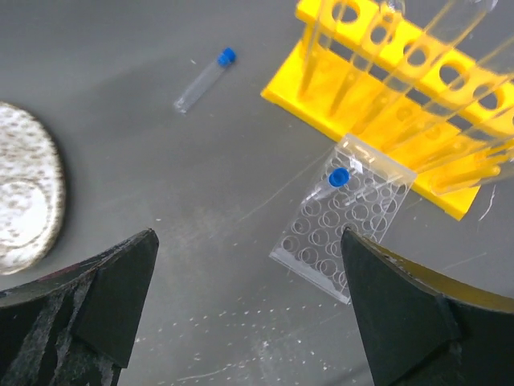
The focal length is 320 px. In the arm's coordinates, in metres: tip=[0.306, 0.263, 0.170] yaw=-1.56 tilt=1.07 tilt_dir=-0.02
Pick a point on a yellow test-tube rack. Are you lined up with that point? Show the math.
Yellow test-tube rack: at (307, 96)
Spot straight below the gripper: (243, 248)
Error right in the picture ≈ 0.063 m
Error up in the picture ≈ 0.146 m
Picture right, in the arm's axes = (cos(yaw), sin(yaw)) = (cos(-1.56), sin(-1.56)) = (0.011, -1.000)
Picture up, in the arm's axes = (-sin(yaw), cos(yaw)) = (1.000, 0.011)
Move = error right × picture right + error up × picture up = 0.063 × (0.011, -1.000) + 0.146 × (1.000, 0.011) = (0.147, -0.061) m
Goal = tip + move = (0.306, 0.263) + (0.147, -0.061) = (0.453, 0.202) m
Length of the move = √(0.147² + (-0.061)²) = 0.159 m
Lined up (within 0.02 m)? 0.159 ≥ 0.02, so no
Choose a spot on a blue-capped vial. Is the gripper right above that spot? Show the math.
Blue-capped vial: at (213, 71)
Spot straight below the gripper: (243, 248)
Error right in the picture ≈ -0.033 m
Error up in the picture ≈ 0.182 m
Picture right, in the arm's axes = (cos(yaw), sin(yaw)) = (cos(-1.56), sin(-1.56)) = (0.011, -1.000)
Picture up, in the arm's axes = (-sin(yaw), cos(yaw)) = (1.000, 0.011)
Move = error right × picture right + error up × picture up = -0.033 × (0.011, -1.000) + 0.182 × (1.000, 0.011) = (0.182, 0.035) m
Goal = tip + move = (0.306, 0.263) + (0.182, 0.035) = (0.488, 0.298) m
Length of the move = √(0.182² + 0.035²) = 0.185 m
Lined up (within 0.02 m)? 0.185 ≥ 0.02, so no
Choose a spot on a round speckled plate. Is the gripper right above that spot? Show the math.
Round speckled plate: at (30, 170)
Spot straight below the gripper: (243, 248)
Error right in the picture ≈ -0.207 m
Error up in the picture ≈ 0.073 m
Picture right, in the arm's axes = (cos(yaw), sin(yaw)) = (cos(-1.56), sin(-1.56)) = (0.011, -1.000)
Picture up, in the arm's axes = (-sin(yaw), cos(yaw)) = (1.000, 0.011)
Move = error right × picture right + error up × picture up = -0.207 × (0.011, -1.000) + 0.073 × (1.000, 0.011) = (0.071, 0.208) m
Goal = tip + move = (0.306, 0.263) + (0.071, 0.208) = (0.377, 0.471) m
Length of the move = √(0.071² + 0.208²) = 0.220 m
Lined up (within 0.02 m)? 0.220 ≥ 0.02, so no
